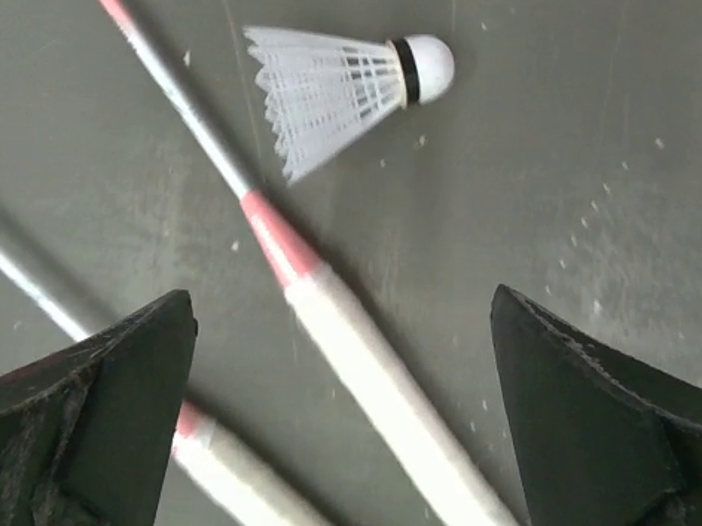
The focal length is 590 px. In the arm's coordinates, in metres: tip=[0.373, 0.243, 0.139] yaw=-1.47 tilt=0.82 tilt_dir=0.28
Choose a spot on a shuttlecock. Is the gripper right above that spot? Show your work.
Shuttlecock: at (344, 92)
Going straight down, the gripper lands at: (394, 251)
Gap right in the picture ≈ -0.017 m
Gap up in the picture ≈ 0.065 m
Picture right, in the arm's axes = (cos(yaw), sin(yaw)) = (cos(-1.47), sin(-1.47)) = (0.101, -0.995)
Picture up, in the arm's axes = (-sin(yaw), cos(yaw)) = (0.995, 0.101)
Move = gap right × picture right + gap up × picture up = -0.017 × (0.101, -0.995) + 0.065 × (0.995, 0.101) = (0.063, 0.023) m
Target = tip + move = (0.373, 0.243) + (0.063, 0.023) = (0.436, 0.266) m
Distance to move = √(0.063² + 0.023²) = 0.067 m
Lined up (within 0.02 m)? 0.067 ≥ 0.02, so no
